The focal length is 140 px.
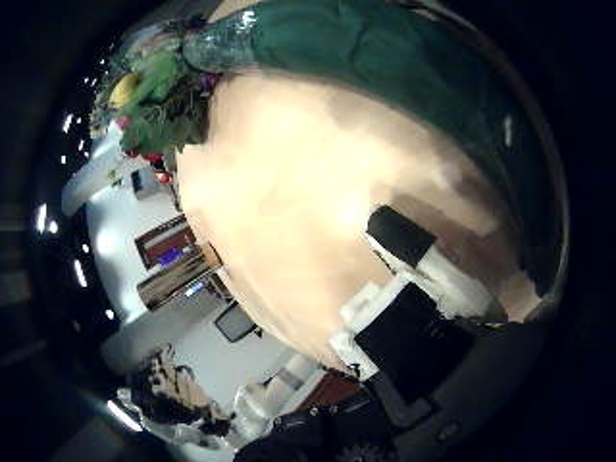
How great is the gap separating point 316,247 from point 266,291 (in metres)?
0.196

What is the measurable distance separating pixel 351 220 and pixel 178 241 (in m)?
4.510

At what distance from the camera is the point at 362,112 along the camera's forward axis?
0.187 ft

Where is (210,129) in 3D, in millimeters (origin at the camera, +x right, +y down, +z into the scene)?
(-121, -127, 145)

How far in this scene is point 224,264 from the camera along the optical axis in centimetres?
41.9

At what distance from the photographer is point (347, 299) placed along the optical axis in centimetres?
12.6

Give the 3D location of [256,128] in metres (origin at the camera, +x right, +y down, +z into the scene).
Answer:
(-0.038, -0.081, 0.101)

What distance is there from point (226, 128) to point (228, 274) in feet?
1.517

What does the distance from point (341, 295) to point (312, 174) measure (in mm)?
110

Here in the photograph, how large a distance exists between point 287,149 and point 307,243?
0.253 ft

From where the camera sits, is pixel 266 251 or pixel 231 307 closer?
pixel 266 251

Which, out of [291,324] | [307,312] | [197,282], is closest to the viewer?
[307,312]

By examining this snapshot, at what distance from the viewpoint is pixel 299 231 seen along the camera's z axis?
0.412 feet

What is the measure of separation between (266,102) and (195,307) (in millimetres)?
2751

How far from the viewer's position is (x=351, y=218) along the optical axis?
89 millimetres

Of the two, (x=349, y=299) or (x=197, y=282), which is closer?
(x=349, y=299)

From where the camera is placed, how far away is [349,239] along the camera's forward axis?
0.319 feet

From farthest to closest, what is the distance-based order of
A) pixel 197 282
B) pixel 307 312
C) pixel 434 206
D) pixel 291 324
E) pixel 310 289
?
pixel 197 282 > pixel 291 324 > pixel 307 312 > pixel 310 289 > pixel 434 206

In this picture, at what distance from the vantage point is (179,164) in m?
0.328

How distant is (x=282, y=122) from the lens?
86 millimetres

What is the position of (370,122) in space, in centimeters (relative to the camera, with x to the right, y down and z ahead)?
(3.3, -5.2, 5.8)

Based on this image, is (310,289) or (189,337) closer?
(310,289)

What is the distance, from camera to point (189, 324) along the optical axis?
1581 mm
